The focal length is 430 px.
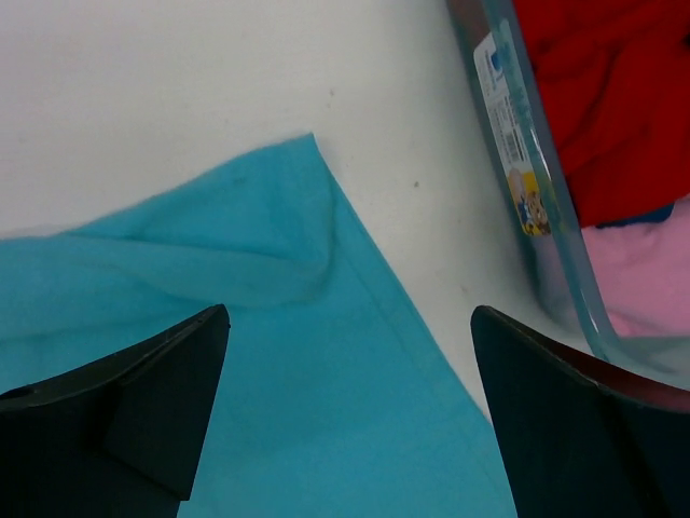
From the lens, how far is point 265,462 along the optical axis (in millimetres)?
267

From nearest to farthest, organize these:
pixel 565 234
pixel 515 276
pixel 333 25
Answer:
pixel 565 234 → pixel 333 25 → pixel 515 276

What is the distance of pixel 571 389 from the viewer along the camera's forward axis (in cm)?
8.3

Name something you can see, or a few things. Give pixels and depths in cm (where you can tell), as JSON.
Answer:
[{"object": "tub", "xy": [561, 291]}, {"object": "label", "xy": [526, 194], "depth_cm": 26.6}]

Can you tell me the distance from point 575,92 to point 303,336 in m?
0.215

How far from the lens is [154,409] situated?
0.095 metres

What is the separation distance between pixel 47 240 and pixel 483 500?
33.0 centimetres

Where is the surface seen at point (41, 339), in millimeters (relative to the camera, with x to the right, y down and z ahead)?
(-178, 42, 239)

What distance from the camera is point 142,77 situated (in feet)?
0.831

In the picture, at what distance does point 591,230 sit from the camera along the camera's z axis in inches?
10.40

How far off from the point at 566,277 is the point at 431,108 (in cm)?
14.7

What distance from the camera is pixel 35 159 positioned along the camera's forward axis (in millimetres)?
240

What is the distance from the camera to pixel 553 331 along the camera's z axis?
31.7 centimetres

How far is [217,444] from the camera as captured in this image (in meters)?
0.261

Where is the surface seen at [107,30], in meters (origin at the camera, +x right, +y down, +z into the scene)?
(-0.147, -0.140, 0.249)

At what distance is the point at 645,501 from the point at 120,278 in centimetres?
26.0

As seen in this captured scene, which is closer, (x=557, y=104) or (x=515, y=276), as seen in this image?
(x=557, y=104)

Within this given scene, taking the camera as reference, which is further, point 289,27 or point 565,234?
point 289,27
